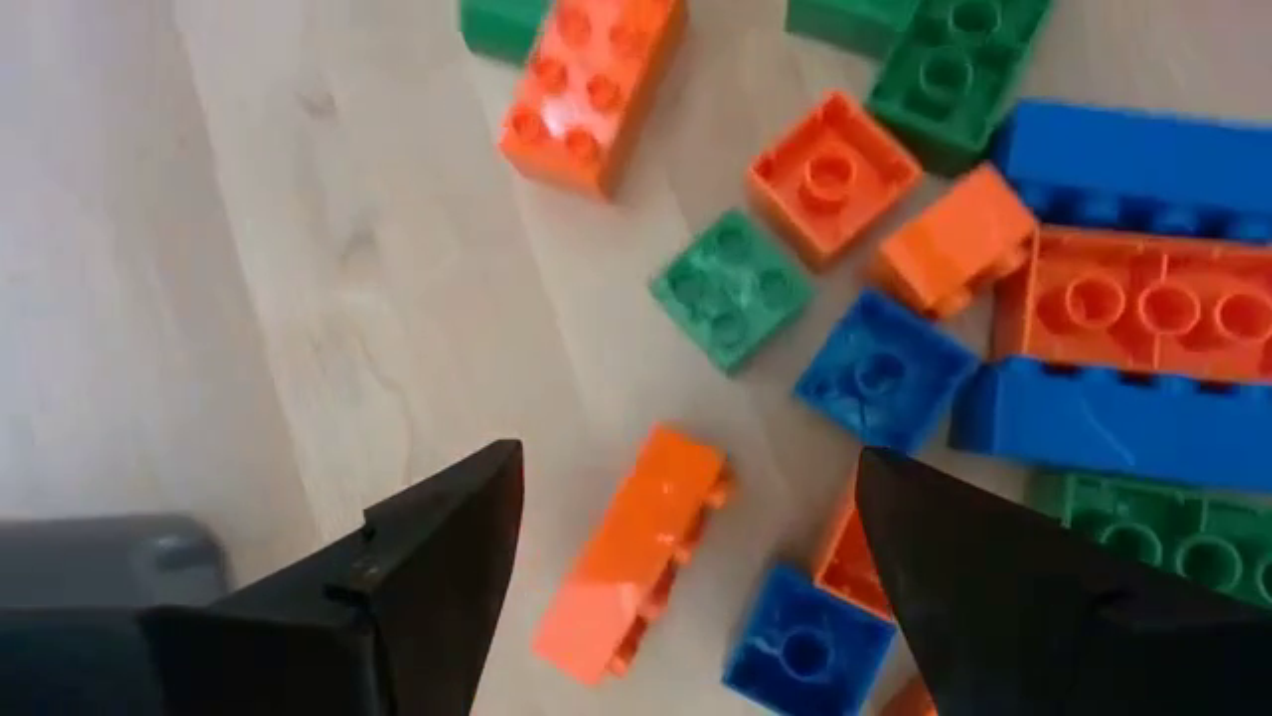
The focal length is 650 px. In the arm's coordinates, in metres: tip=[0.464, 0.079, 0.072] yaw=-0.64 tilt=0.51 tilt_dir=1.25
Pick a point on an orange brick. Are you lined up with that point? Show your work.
Orange brick: pixel (633, 551)
Where the gripper would land: (717, 469)
Error right in the image ≈ -0.021 m
Error up in the image ≈ -0.019 m
Image right, in the arm's axes = (cos(yaw), sin(yaw)) = (cos(-0.64), sin(-0.64)) = (0.802, -0.597)
Image up, in the arm's axes = (-sin(yaw), cos(yaw)) = (0.597, 0.802)
Move = error right × image right + error up × image up = -0.021 × (0.802, -0.597) + (-0.019) × (0.597, 0.802) = (-0.028, -0.003) m
Target = tip + move = (0.464, 0.079) + (-0.028, -0.003) = (0.436, 0.076) m
Distance to move = √((-0.028)² + (-0.003)²) = 0.028 m
Lined up (within 0.02 m)? 0.028 ≥ 0.02, so no
